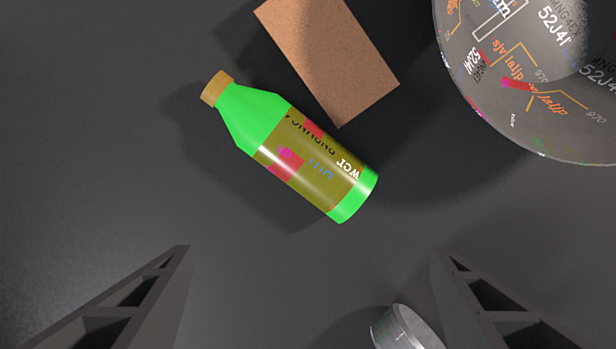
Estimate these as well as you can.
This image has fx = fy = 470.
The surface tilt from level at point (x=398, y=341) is 50 deg.
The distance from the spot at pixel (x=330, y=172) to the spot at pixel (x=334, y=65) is 8.7 centimetres.
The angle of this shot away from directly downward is 13 deg.
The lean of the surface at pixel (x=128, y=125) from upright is 90 deg.
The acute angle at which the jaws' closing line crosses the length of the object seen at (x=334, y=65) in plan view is 53 deg.
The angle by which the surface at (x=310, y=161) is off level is 10 deg.
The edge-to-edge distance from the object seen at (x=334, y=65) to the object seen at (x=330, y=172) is 0.9 centimetres.
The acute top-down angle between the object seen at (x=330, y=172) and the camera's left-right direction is 38 deg.
